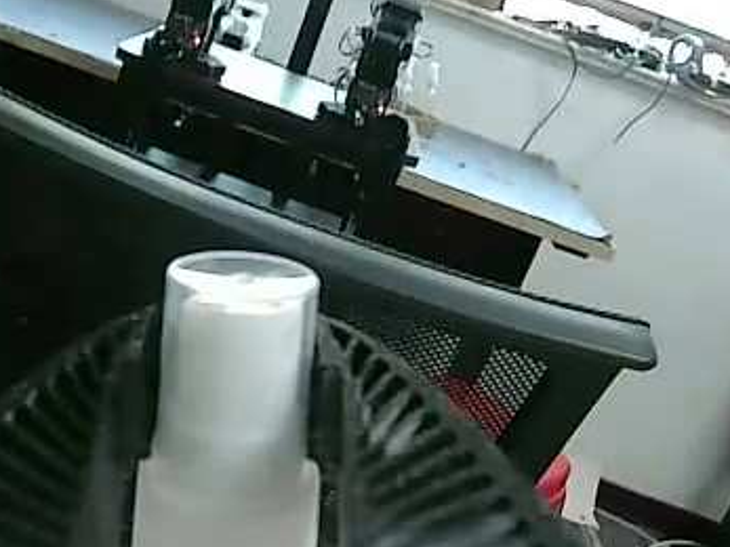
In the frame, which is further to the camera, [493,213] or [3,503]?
[493,213]

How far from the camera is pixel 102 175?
1.676 ft

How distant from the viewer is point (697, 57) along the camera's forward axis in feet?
6.653

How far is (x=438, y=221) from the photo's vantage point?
5.191 feet

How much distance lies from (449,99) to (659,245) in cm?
53.8

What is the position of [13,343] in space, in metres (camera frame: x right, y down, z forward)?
(-0.226, 0.046, 0.599)

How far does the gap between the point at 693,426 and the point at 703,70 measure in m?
0.769

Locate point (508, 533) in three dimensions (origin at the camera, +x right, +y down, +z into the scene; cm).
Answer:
(1.3, 2.4, 9.1)

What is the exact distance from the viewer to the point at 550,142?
206.5 centimetres

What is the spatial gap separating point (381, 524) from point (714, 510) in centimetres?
236.6

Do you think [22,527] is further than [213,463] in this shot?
No

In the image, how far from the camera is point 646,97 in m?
2.034

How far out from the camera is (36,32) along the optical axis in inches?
56.56

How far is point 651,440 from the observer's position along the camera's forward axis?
7.276 ft

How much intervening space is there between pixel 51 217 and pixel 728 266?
5.974 feet

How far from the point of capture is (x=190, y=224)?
526 mm

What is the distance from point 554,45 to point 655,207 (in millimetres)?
410

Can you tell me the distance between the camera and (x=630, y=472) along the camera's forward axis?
2.255 m

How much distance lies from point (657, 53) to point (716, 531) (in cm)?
104.3

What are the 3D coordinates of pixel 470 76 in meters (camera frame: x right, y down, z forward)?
(0.228, -0.426, 2.058)

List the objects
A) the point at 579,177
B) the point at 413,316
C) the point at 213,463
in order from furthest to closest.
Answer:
1. the point at 579,177
2. the point at 413,316
3. the point at 213,463

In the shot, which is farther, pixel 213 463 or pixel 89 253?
pixel 89 253

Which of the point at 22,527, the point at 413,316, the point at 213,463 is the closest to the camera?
the point at 22,527
